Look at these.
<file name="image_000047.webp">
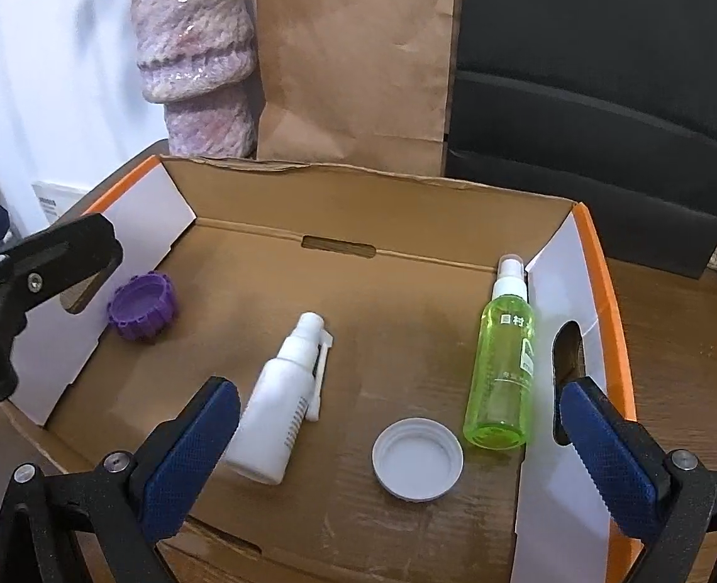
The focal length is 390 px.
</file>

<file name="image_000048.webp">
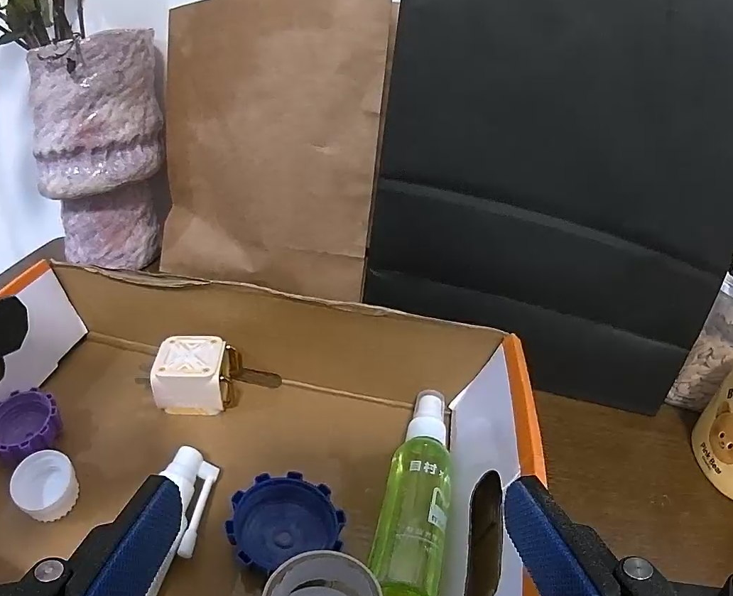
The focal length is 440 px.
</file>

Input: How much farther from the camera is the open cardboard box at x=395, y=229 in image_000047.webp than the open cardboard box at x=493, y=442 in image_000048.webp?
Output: 7.3 centimeters
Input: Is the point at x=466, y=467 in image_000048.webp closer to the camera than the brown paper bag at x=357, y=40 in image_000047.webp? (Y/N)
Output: Y
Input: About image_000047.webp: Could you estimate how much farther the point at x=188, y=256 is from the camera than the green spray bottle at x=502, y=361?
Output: approximately 10.7 centimeters
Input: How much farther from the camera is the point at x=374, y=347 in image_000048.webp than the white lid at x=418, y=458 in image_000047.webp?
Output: 8.8 centimeters
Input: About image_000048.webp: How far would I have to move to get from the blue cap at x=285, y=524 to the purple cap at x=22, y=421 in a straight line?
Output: approximately 17.6 centimeters
